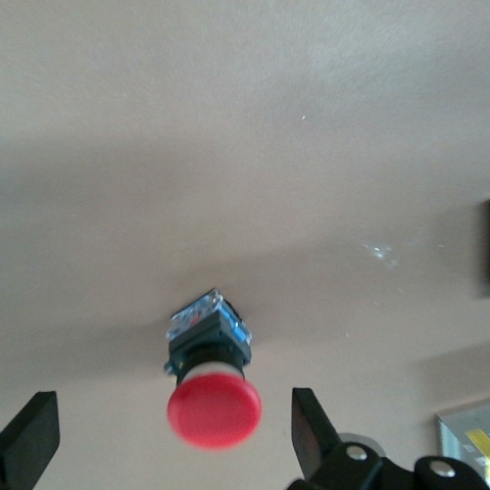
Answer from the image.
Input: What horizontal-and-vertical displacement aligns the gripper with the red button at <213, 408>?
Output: 1.5 centimetres right / 0.2 centimetres down
